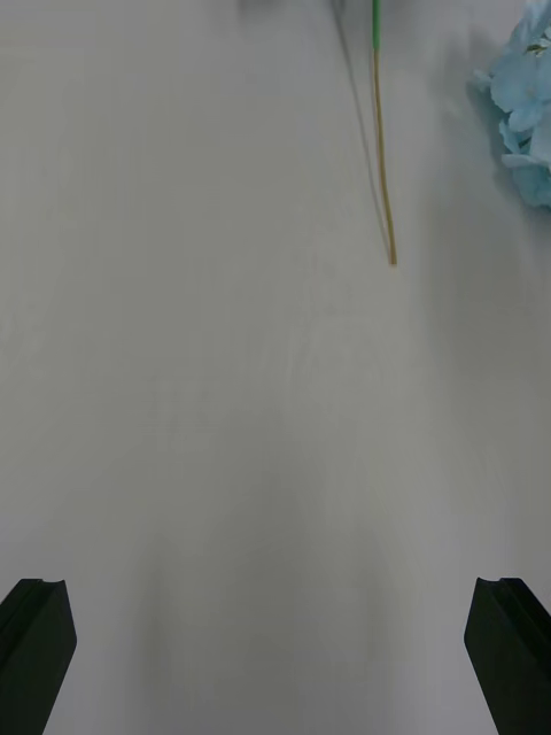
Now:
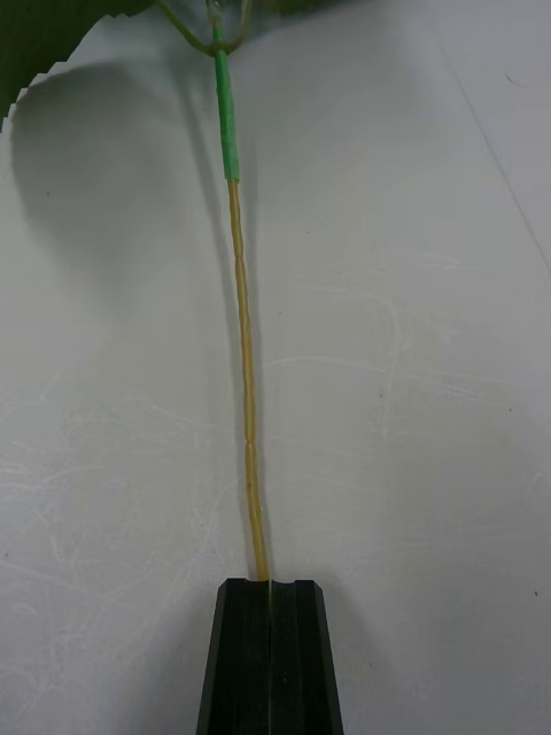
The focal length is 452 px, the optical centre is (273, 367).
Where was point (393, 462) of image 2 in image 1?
[423, 207]
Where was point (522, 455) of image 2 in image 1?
[464, 227]
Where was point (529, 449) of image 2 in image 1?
[467, 227]
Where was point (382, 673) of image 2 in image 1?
[406, 269]
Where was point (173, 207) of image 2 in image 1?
[365, 70]
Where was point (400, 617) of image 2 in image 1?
[414, 255]
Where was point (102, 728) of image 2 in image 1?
[317, 241]
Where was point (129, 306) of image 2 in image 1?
[343, 102]
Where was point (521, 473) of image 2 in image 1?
[462, 233]
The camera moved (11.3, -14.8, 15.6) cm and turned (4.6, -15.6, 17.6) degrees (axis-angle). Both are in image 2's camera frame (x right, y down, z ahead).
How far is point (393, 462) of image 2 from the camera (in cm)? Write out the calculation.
Same point in image 1: (423, 207)
Lens distortion: small
With the camera's turn undone = (423, 207) rotated by (-4.6, 15.6, -17.6) degrees = (509, 169)
Disparity in y = 169 − 462 = -293 px
Pixels from centre = 169 − 367 = -198 px
Depth = (focal length × move down − pixels from centre × move ahead) / disparity = (452 × (-14.8) − (-198) × 15.6) / (-293) = (-6689.6 − (-3088.8)) / (-293) = -3600.8 / (-293) = 12.3 cm
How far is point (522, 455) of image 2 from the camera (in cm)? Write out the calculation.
Same point in image 1: (464, 227)
Lens distortion: small
With the camera's turn undone = (464, 227) rotated by (-4.6, 15.6, -17.6) degrees = (565, 170)
Disparity in y = 170 − 455 = -285 px
Pixels from centre = 170 − 367 = -197 px
Depth = (focal length × move down − pixels from centre × move ahead) / disparity = (452 × (-14.8) − (-197) × 15.6) / (-285) = (-6689.6 − (-3073.2)) / (-285) = -3616.4 / (-285) = 12.7 cm
